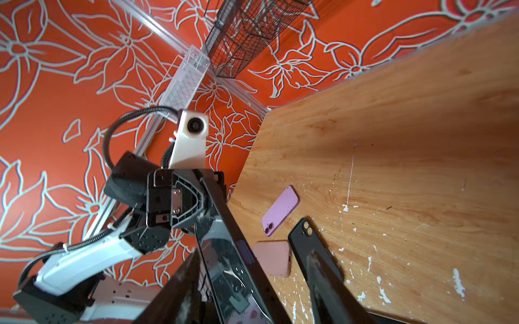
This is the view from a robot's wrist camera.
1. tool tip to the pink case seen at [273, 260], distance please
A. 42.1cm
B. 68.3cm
A. 42.1cm
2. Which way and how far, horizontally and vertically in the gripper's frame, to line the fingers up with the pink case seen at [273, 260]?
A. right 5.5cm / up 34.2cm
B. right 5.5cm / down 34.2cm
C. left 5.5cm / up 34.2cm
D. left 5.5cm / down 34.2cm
B. right 5.5cm / down 34.2cm
